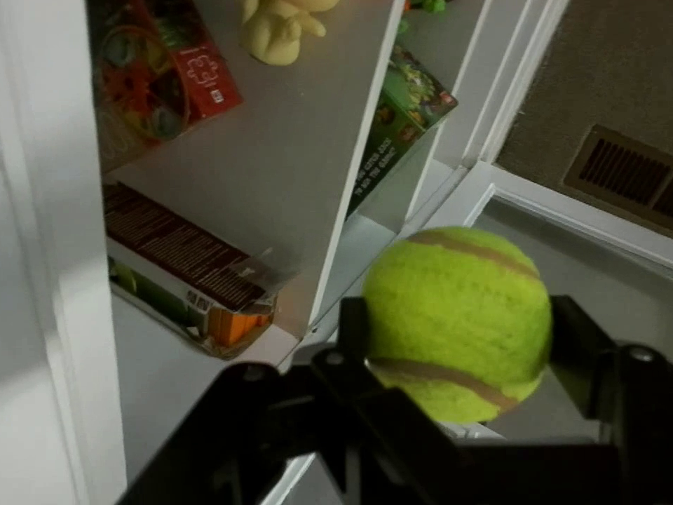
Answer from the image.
Relative to the camera, the brown-topped box at pixel (181, 245) sits at a depth of 56.4 cm.
The range from the camera to pixel (93, 191) is 16.6 cm.
From the look of it, pixel (590, 255) is 89.9 cm from the camera.
